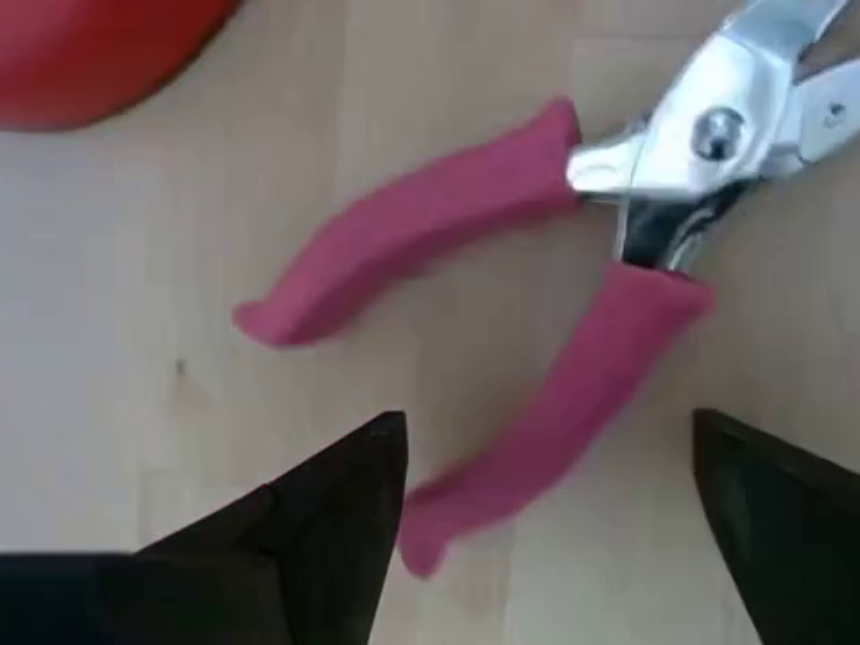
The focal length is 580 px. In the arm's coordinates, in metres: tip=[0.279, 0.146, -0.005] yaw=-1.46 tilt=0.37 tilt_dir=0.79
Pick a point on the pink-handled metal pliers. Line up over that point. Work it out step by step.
Pink-handled metal pliers: at (744, 124)
Spot straight below the gripper: (545, 431)
Offset right in the picture ≈ 0.032 m
Offset up in the picture ≈ 0.052 m
Picture right, in the arm's axes = (cos(yaw), sin(yaw)) = (cos(-1.46), sin(-1.46)) = (0.111, -0.994)
Picture up, in the arm's axes = (-sin(yaw), cos(yaw)) = (0.994, 0.111)
Move = offset right × picture right + offset up × picture up = 0.032 × (0.111, -0.994) + 0.052 × (0.994, 0.111) = (0.055, -0.026) m
Target = tip + move = (0.279, 0.146) + (0.055, -0.026) = (0.334, 0.120) m
Length of the move = √(0.055² + (-0.026)²) = 0.061 m
Lined up already (within 0.02 m)? 0.061 ≥ 0.02, so no
